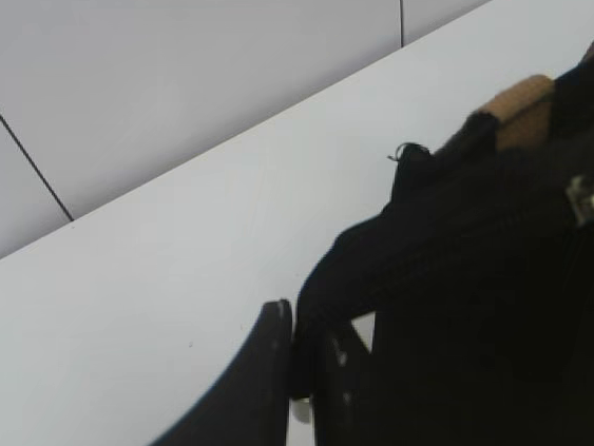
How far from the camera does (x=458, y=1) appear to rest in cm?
62.0

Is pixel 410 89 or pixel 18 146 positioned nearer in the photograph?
pixel 18 146

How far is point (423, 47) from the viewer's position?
22.03 inches

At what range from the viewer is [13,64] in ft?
1.23

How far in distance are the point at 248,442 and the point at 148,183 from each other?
0.42 metres

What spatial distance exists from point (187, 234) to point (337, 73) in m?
0.27

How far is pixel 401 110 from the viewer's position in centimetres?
48.4

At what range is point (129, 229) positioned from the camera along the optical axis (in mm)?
428

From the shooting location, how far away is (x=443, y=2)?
0.61m

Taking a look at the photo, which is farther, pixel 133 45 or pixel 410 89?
pixel 410 89

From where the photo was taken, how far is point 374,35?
57.1 centimetres

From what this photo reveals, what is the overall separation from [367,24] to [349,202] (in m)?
0.25

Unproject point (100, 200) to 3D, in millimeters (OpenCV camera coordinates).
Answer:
(-181, -21, 478)

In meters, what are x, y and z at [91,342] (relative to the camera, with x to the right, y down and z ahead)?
(-0.139, 0.080, 0.355)

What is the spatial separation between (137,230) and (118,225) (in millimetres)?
21

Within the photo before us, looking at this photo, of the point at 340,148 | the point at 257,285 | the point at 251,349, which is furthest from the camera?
the point at 340,148

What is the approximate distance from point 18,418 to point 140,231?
0.16 m

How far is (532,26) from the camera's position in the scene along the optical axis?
557 millimetres

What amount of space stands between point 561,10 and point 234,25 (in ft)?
1.21

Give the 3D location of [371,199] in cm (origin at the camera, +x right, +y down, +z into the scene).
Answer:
(5.8, -1.8, 40.3)

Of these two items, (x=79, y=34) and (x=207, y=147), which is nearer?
(x=79, y=34)

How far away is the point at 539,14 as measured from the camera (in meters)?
0.57

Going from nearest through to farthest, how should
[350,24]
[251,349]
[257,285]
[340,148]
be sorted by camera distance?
[251,349]
[257,285]
[340,148]
[350,24]
